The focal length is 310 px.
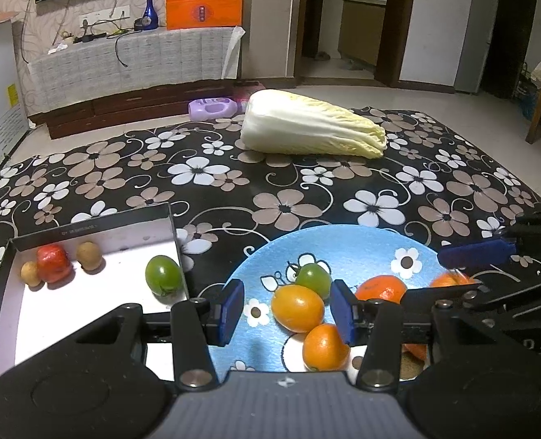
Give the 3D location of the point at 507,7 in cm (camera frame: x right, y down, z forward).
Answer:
(271.9, -248.8, 208.3)

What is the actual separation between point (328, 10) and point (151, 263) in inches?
139.40

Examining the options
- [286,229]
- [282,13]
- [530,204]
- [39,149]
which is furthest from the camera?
[282,13]

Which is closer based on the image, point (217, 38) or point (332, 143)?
point (332, 143)

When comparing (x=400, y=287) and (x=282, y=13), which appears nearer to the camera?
(x=400, y=287)

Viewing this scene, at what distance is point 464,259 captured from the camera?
0.583ft

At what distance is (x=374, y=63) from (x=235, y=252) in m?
3.044

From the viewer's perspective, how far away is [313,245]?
25.2 cm

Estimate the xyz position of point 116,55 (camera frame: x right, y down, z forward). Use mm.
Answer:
(-813, -841, 1285)

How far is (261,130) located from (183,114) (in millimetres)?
1436

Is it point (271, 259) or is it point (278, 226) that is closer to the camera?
point (271, 259)

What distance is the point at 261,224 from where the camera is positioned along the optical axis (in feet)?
1.004

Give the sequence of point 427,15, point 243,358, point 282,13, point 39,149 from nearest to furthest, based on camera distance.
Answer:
point 243,358 → point 39,149 → point 282,13 → point 427,15

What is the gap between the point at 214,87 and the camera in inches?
62.55

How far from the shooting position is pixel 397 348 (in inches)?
2.69

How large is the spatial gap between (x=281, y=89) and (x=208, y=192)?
1982 mm

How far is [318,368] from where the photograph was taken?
0.172 metres

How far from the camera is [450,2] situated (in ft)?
6.228

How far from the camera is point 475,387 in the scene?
0.047 m

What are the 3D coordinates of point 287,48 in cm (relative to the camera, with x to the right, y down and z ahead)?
(11.0, -120.0, 192.5)

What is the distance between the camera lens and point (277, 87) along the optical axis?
6.839ft

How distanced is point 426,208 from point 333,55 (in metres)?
3.441

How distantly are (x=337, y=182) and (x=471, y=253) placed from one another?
0.707ft
